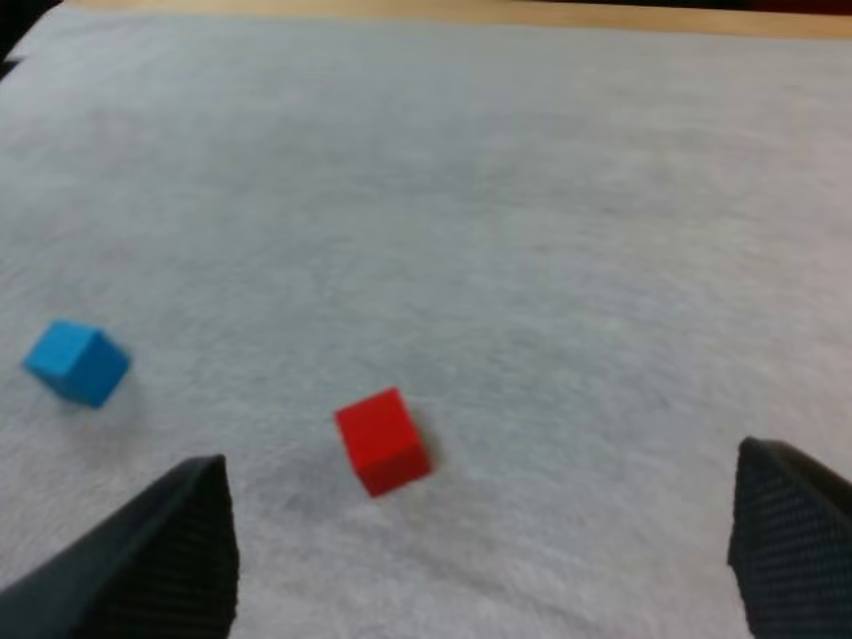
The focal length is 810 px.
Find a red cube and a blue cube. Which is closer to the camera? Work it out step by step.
Red cube: pixel (389, 458), depth ≈ 42.7 cm
Blue cube: pixel (75, 358), depth ≈ 49.9 cm
Compare the depths: 42.7 < 49.9
Answer: red cube
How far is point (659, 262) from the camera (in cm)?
51.0
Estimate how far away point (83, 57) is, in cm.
78.1
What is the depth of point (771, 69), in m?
0.59
